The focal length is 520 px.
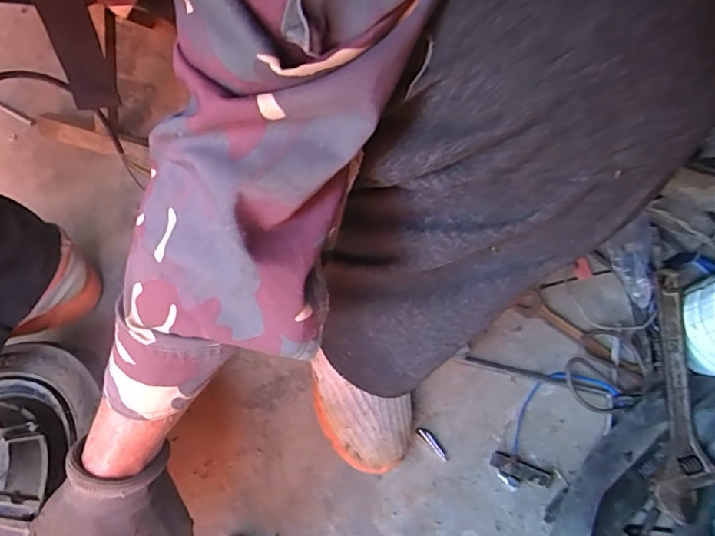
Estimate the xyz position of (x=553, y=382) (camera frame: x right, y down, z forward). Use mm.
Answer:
(232, 139, 640)

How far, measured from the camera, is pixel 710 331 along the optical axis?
0.616 m

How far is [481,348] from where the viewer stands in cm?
64.5

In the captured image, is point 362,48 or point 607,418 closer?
point 362,48

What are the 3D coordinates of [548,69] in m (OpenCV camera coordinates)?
(0.061, -0.064, 0.181)

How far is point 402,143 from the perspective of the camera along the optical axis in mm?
238

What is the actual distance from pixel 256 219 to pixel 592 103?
13.8 centimetres

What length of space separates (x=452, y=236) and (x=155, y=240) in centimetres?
15.6

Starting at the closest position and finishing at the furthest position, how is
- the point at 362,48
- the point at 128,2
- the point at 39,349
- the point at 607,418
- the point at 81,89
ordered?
the point at 362,48, the point at 128,2, the point at 81,89, the point at 39,349, the point at 607,418

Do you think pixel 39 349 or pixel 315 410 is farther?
pixel 315 410

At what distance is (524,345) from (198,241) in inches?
19.89

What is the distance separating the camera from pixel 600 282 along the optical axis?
2.290ft

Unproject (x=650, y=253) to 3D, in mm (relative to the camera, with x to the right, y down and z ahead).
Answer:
(371, -15, 707)

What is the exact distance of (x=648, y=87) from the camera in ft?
0.604

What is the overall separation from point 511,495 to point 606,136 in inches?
19.89

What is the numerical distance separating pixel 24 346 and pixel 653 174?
536 millimetres

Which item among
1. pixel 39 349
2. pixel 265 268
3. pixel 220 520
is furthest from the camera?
pixel 220 520

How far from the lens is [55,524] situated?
30.5 centimetres

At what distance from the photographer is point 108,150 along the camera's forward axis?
27.45 inches

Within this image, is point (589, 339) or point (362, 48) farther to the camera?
point (589, 339)

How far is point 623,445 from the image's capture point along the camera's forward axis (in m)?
0.582

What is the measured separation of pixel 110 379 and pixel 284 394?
0.316 meters

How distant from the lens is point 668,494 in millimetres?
576
